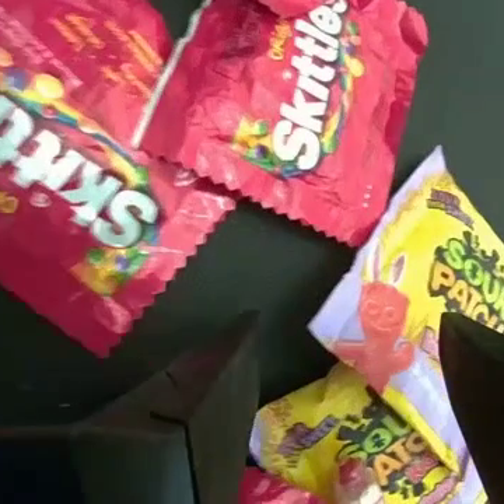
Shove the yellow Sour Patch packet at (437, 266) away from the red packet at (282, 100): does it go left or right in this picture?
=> Right
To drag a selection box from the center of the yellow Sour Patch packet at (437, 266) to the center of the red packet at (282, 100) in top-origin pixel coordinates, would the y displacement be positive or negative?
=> Negative
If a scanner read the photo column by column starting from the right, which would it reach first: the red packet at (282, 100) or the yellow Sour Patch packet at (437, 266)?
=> The yellow Sour Patch packet
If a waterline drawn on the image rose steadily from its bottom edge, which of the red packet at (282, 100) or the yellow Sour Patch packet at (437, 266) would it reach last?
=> The red packet
